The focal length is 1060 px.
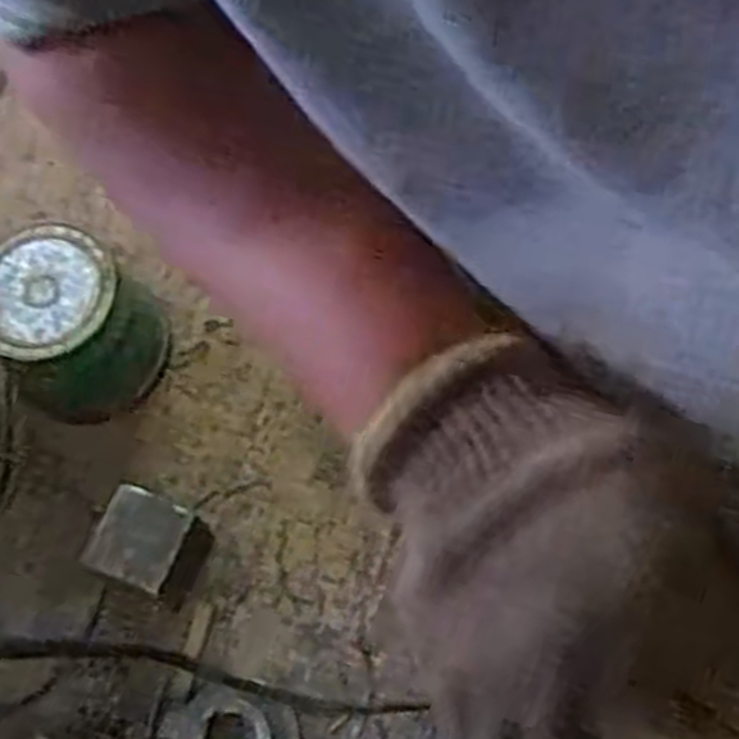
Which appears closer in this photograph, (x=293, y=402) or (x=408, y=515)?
(x=408, y=515)

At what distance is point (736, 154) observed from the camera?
246mm

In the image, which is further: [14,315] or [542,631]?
[14,315]

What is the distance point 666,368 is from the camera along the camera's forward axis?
303mm

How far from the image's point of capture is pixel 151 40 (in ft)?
1.05

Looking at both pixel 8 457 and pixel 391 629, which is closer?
pixel 391 629

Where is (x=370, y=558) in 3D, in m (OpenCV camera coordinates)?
(0.001, 0.221, 1.241)

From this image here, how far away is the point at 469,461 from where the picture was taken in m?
0.29

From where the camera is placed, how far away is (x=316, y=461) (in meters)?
1.30

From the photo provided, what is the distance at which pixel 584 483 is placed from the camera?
27.1 cm

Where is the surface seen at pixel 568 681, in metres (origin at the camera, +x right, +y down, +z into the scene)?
(0.049, 0.076, 0.257)

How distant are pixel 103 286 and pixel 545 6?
1027 millimetres

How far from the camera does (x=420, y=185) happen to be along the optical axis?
297 mm

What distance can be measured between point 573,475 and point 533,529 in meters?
0.02

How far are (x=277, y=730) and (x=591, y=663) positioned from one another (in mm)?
960

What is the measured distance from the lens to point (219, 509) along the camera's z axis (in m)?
1.27

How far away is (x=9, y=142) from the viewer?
1.48 meters

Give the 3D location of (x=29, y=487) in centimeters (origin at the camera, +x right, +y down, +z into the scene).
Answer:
(-41.1, 14.3, 129.7)

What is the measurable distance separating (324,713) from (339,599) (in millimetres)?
129

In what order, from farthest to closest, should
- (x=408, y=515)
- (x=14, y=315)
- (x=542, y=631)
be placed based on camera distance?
(x=14, y=315), (x=408, y=515), (x=542, y=631)

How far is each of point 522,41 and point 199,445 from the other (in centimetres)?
109.1

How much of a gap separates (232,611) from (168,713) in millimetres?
132

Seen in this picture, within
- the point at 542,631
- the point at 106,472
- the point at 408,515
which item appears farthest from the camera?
the point at 106,472
